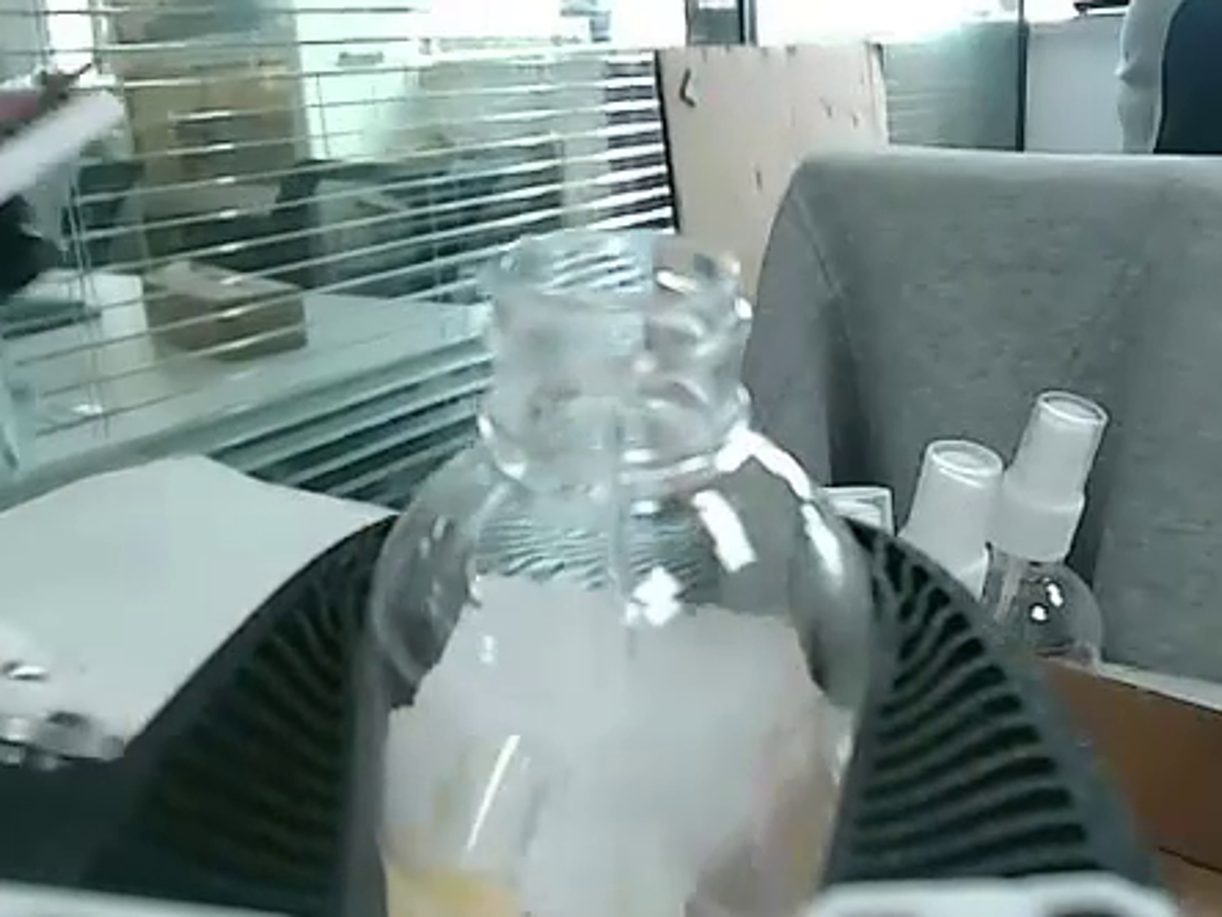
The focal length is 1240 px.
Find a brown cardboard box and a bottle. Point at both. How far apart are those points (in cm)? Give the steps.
Brown cardboard box: at (1217, 783), depth ≈ 36.1 cm
Bottle: at (623, 596), depth ≈ 10.3 cm
Offset across the image ≈ 19.6 cm
Depth offset = 36.1 - 10.3 = 25.8 cm
Straight-line distance = √(offset across the image² + depth offset²) = √(19.6² + 25.8²) = 32.4 cm
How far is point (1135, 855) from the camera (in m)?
0.085
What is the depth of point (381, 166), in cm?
103.3
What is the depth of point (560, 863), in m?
0.103
